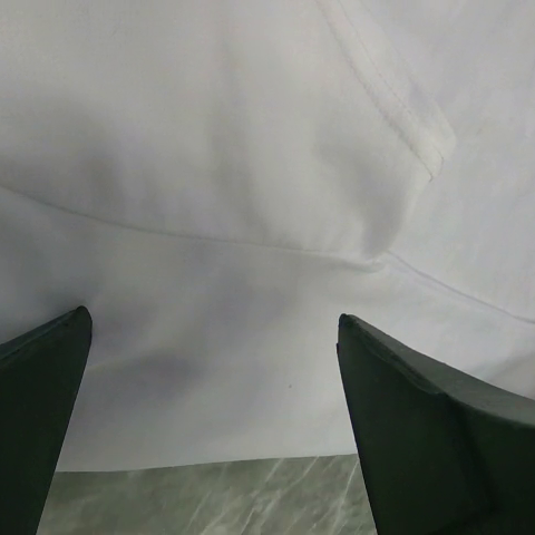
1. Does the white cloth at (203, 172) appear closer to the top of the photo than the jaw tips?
Yes
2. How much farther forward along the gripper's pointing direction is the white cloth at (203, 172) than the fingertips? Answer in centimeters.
About 4.6 cm
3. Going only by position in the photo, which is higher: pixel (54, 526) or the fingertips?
The fingertips
